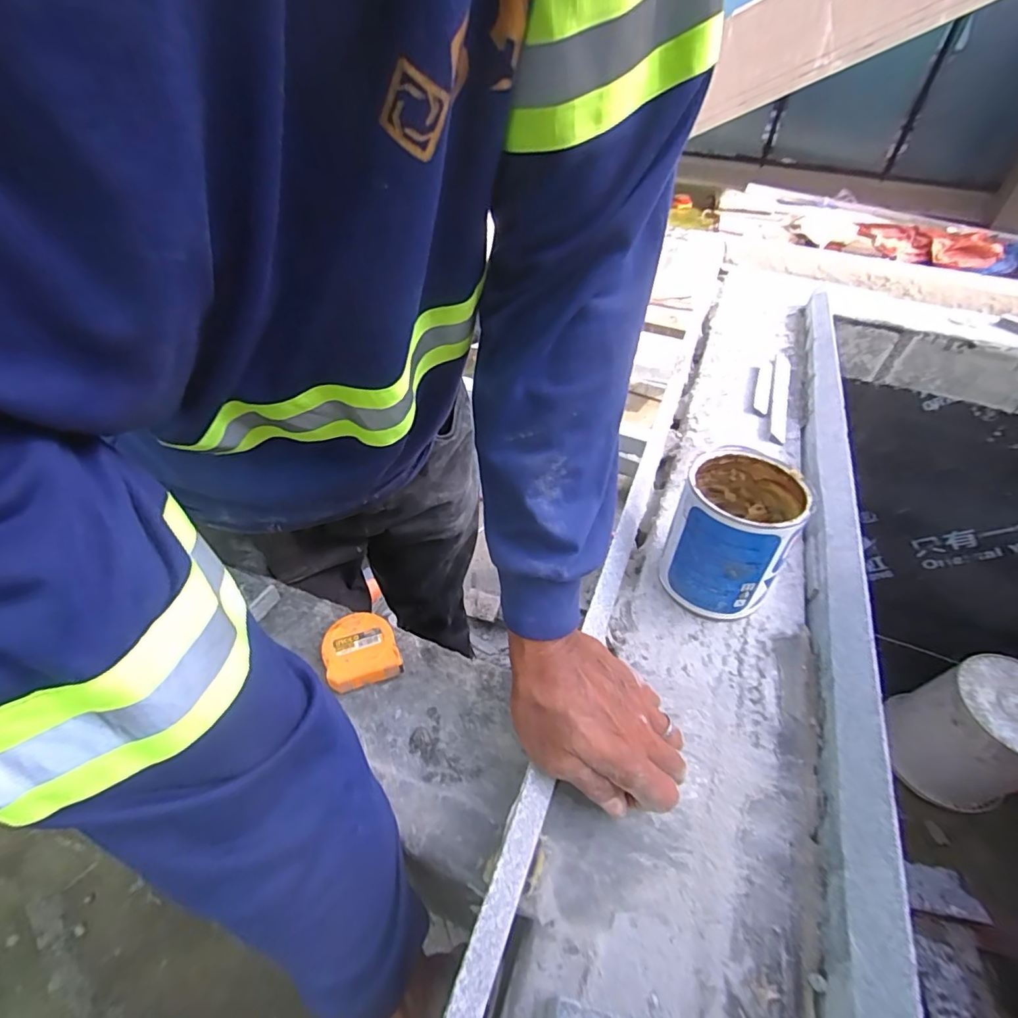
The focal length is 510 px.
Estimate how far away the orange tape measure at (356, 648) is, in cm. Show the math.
Edge pixels: (321, 661), (395, 638)
Actual size ~ 6.4 cm
Size in the image = sqrt((395 - 321)**2 + (661 - 638)**2) = 77 px
Depth = focal length * actual size / size in the image = 510 * 6.4 / 77 = 42.4 cm
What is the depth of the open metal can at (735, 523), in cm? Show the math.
Edge pixels: (763, 453), (701, 617)
Actual size ~ 16.1 cm
Size in the image = sqrt((763 - 701)**2 + (617 - 453)**2) = 175 px
Depth = focal length * actual size / size in the image = 510 * 16.1 / 175 = 46.9 cm
